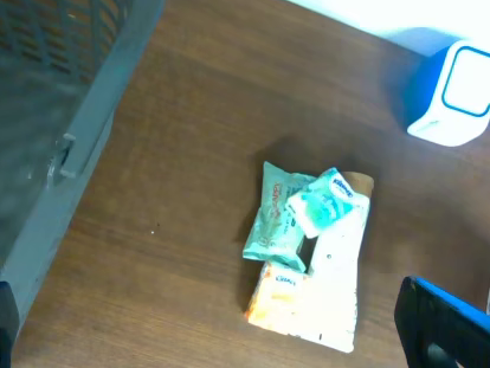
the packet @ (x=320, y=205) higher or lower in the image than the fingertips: Higher.
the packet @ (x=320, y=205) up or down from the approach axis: Down.
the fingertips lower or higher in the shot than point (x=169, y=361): Higher.
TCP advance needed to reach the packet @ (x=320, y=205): 30.5 cm.
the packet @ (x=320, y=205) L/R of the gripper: Right.
